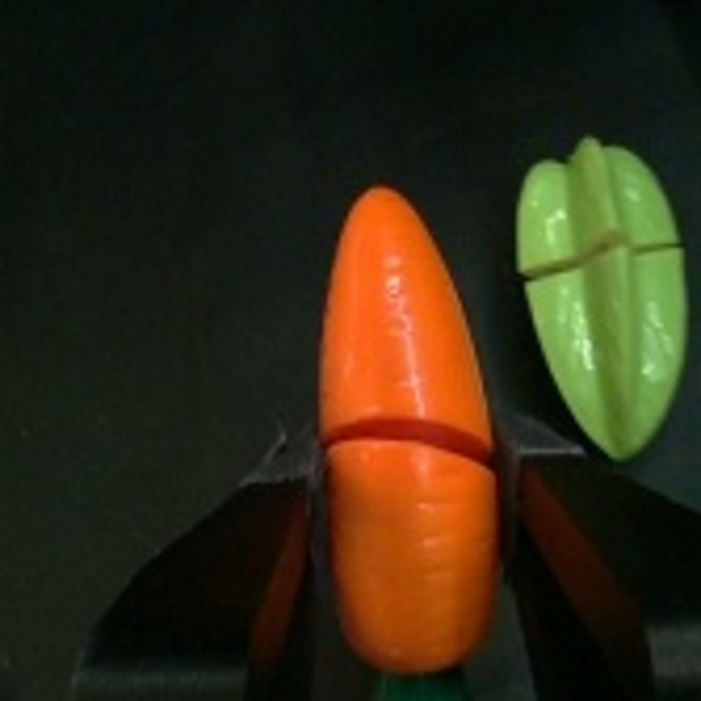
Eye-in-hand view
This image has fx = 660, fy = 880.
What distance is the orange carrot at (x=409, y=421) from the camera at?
12.2 centimetres
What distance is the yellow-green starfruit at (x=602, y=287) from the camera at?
20.1 centimetres
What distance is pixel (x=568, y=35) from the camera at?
27.6 centimetres
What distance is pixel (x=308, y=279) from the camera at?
26.6 centimetres
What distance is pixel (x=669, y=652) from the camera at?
6.9 centimetres
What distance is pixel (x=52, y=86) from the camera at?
32.8 centimetres
